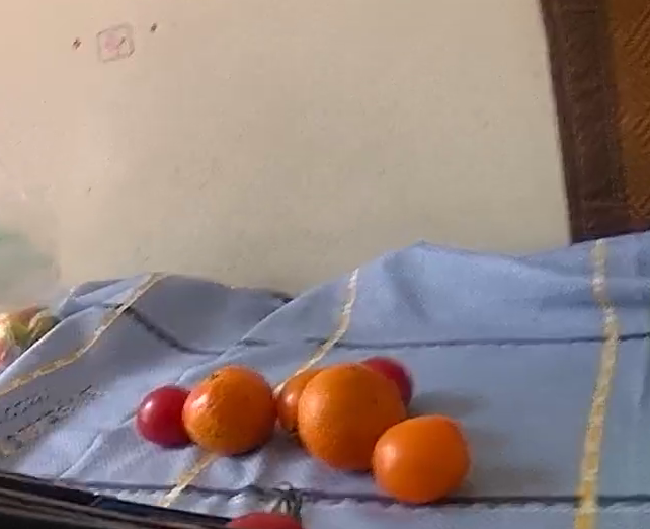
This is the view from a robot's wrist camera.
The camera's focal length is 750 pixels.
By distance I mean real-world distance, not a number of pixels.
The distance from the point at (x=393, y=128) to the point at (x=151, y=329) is 0.20 meters.
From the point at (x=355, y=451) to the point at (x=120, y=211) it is 0.39 meters.
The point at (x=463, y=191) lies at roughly 0.47 meters from the camera.
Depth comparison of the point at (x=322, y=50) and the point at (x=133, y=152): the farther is the point at (x=133, y=152).
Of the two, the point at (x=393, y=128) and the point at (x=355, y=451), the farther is the point at (x=393, y=128).
